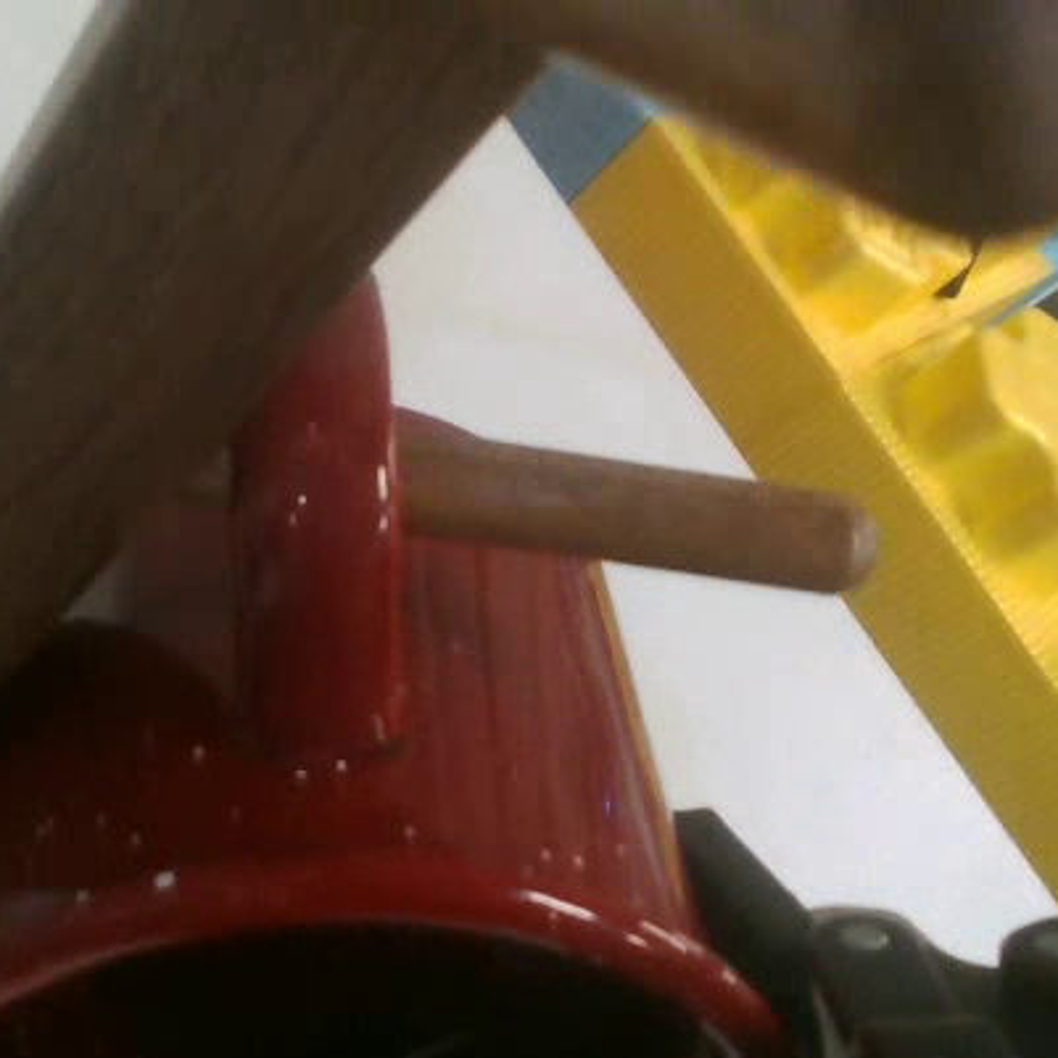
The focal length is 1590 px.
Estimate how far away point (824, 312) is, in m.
0.752
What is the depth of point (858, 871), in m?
0.402
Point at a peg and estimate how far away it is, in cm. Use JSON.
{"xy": [653, 515], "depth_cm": 14.1}
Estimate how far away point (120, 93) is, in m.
0.110
